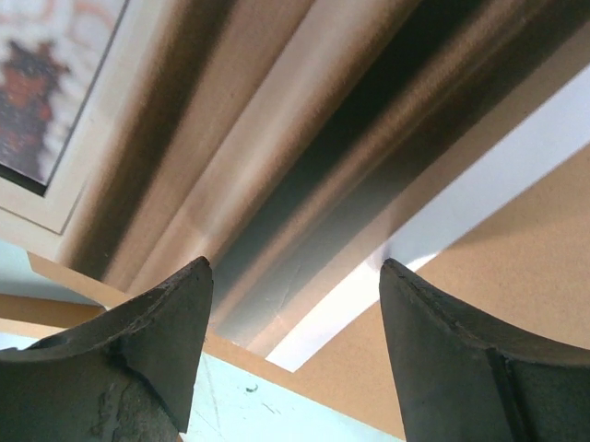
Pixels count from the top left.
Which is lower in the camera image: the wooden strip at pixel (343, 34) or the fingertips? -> The fingertips
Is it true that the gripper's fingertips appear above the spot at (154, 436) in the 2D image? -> Yes
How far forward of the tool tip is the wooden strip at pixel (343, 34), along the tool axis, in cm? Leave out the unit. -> 3.4
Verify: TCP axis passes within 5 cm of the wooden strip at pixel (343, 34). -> No
